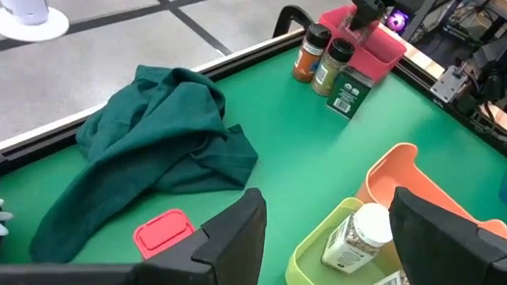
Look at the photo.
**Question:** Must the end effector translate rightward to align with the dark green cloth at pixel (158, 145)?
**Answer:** No.

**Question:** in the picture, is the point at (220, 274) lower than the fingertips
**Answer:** Yes.

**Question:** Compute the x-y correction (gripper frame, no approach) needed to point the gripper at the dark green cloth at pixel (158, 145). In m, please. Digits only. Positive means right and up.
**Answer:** -0.180, -0.063

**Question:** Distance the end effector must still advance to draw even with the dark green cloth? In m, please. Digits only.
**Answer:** 0.251

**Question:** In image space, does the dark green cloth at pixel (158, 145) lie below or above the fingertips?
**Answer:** Above.

